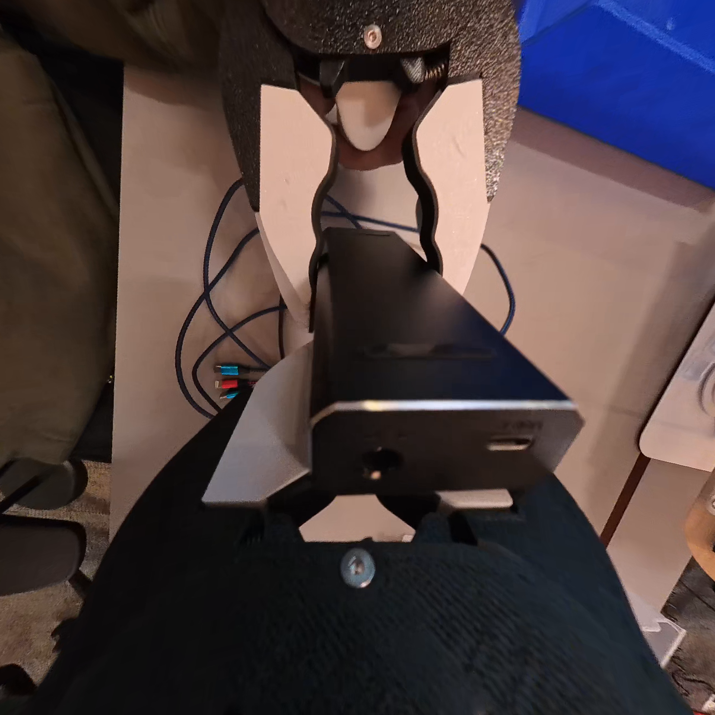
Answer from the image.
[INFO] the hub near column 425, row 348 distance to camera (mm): 66
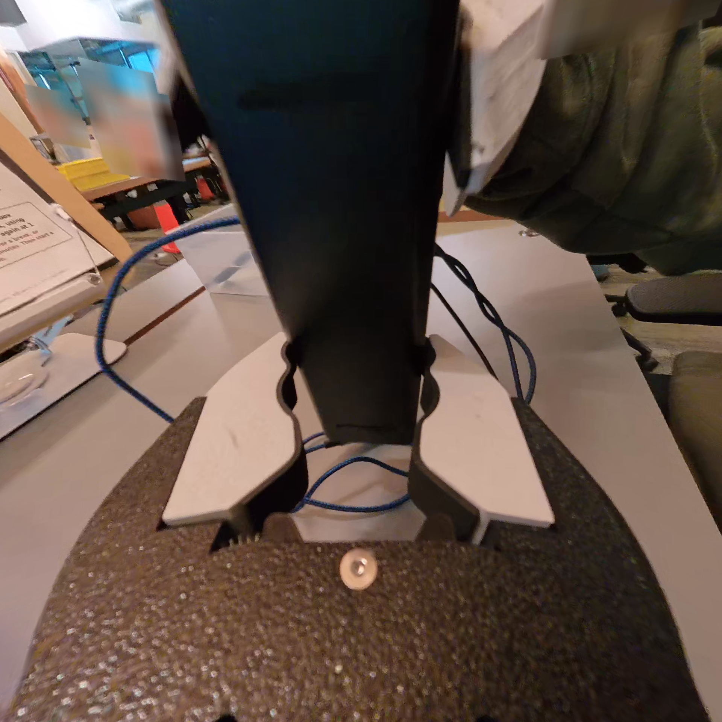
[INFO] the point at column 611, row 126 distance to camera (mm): 170
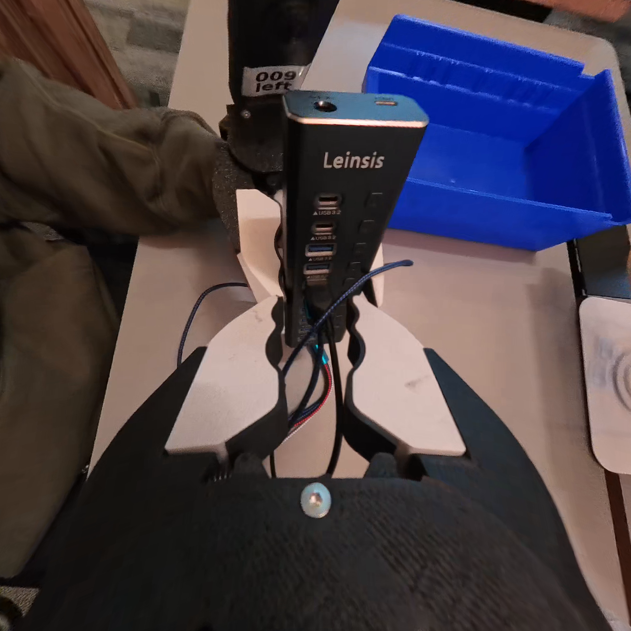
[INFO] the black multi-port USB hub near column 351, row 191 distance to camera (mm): 107
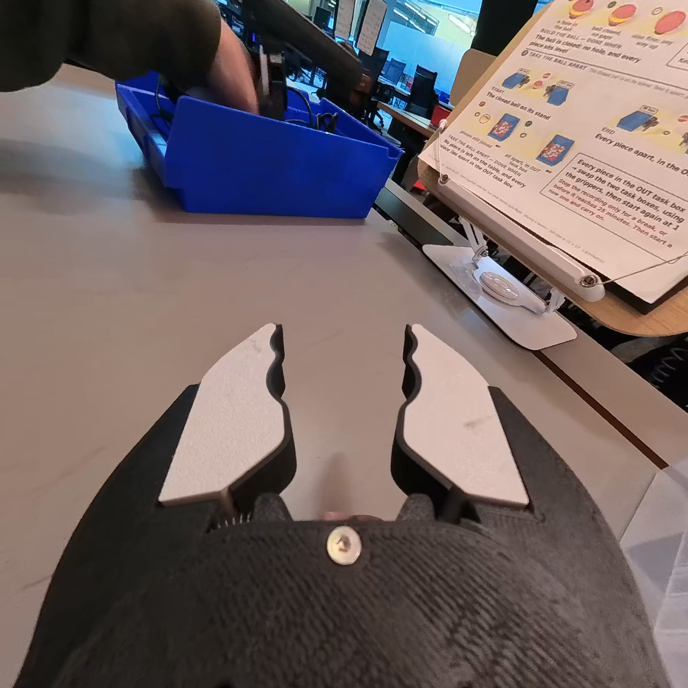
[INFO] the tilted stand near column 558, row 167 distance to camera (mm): 287
